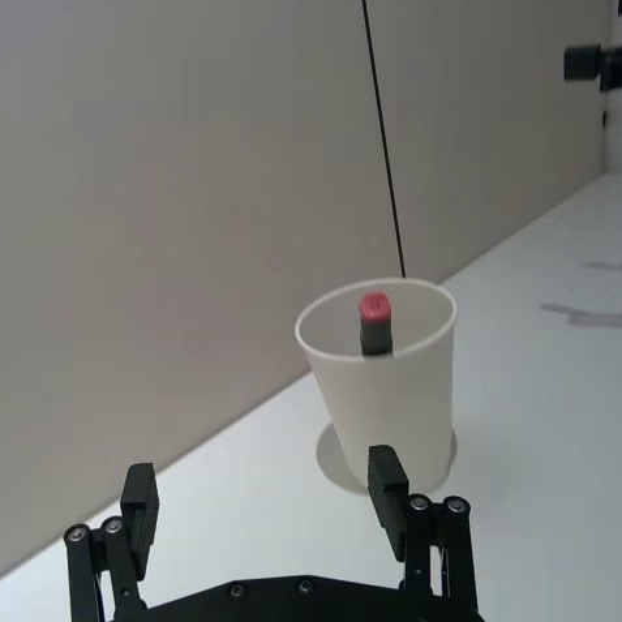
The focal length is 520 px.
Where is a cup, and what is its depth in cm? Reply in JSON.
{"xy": [386, 399], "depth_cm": 25.5}
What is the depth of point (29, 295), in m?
0.29
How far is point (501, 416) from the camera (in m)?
0.33
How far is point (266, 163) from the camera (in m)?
0.36
